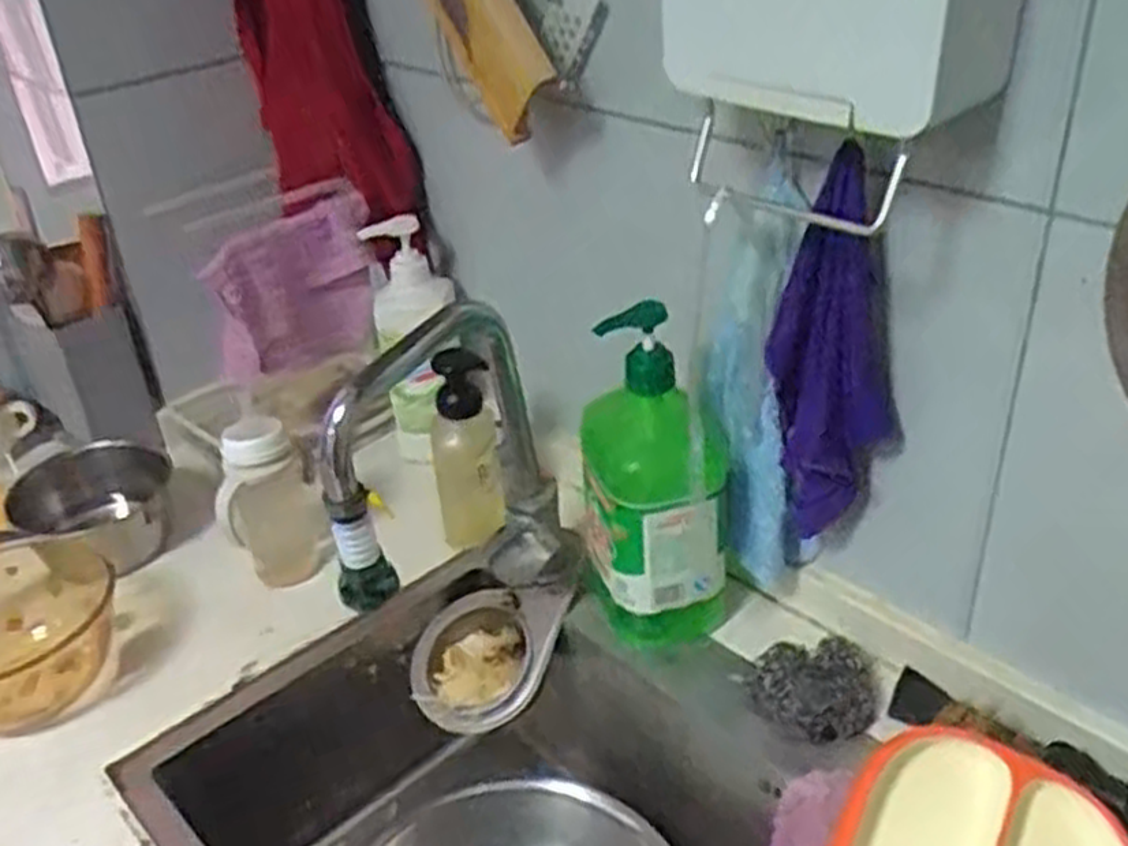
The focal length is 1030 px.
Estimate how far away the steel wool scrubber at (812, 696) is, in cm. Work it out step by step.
Endpoints: (745, 689), (880, 689)
Physical span ≈ 10.5 cm
Apparent span = 880 − 745 = 135 px
Distance = focal length × physical span ÷ apparent span = 1030 × 10.5 ÷ 135 = 80.1 cm
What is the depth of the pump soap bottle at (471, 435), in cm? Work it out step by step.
Endpoints: (454, 347), (475, 547)
Physical span ≈ 18.7 cm
Apparent span = √((475 − 454)² + (547 − 347)²) = 201 px
Distance = focal length × physical span ÷ apparent span = 1030 × 18.7 ÷ 201 = 95.8 cm
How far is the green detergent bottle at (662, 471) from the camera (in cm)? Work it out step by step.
Endpoints: (654, 299), (654, 642)
Physical span ≈ 28.2 cm
Apparent span = 642 − 299 = 343 px
Distance = focal length × physical span ÷ apparent span = 1030 × 28.2 ÷ 343 = 84.7 cm
